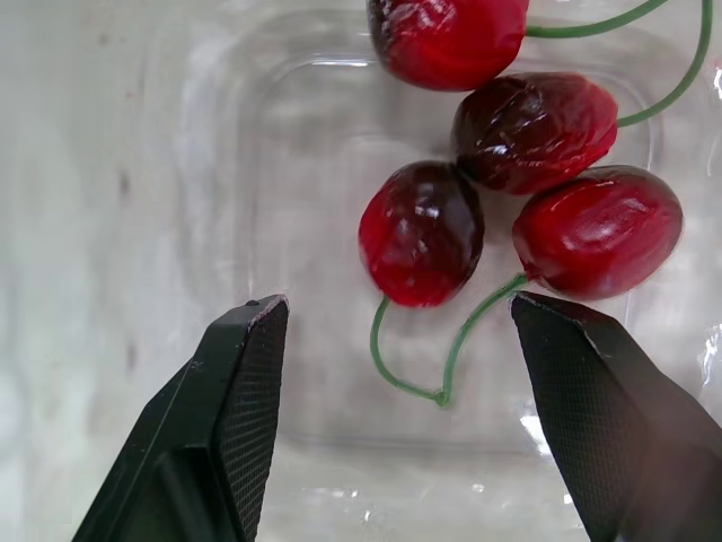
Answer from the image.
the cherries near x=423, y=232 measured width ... 2.9cm
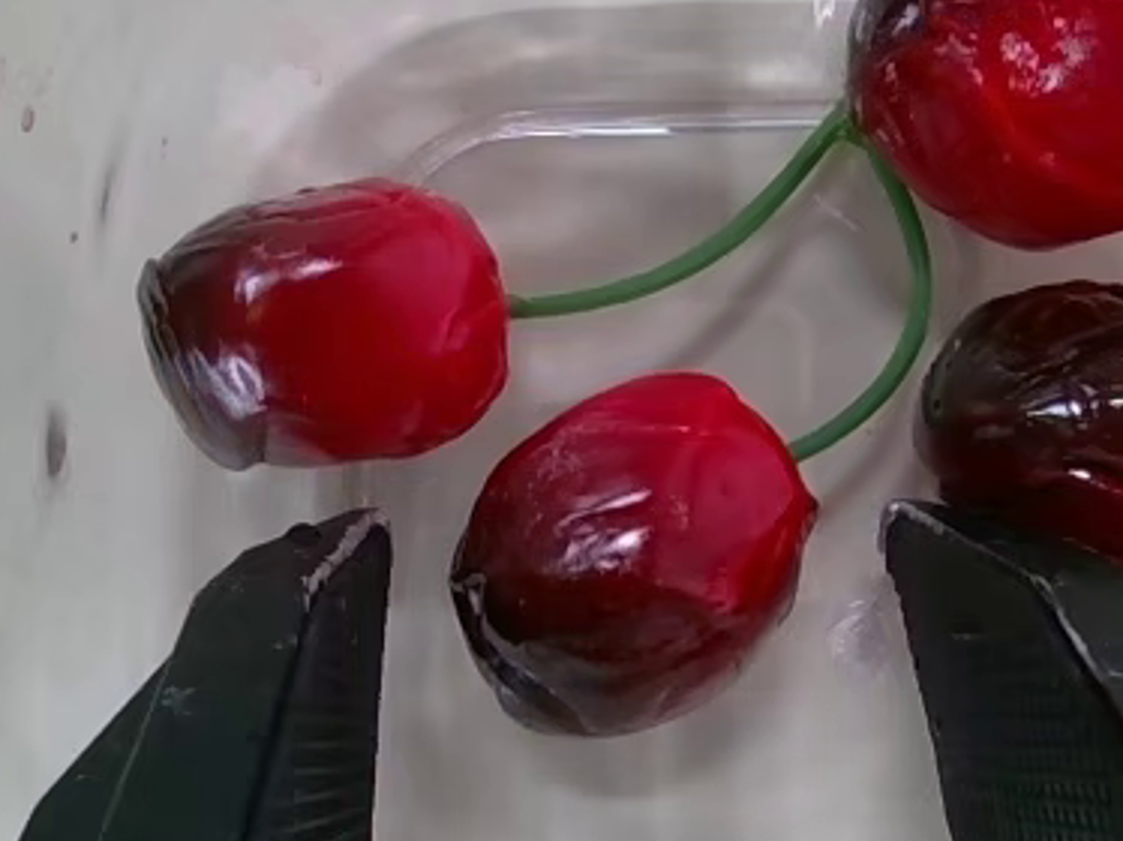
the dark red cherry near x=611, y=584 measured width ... 2.9cm
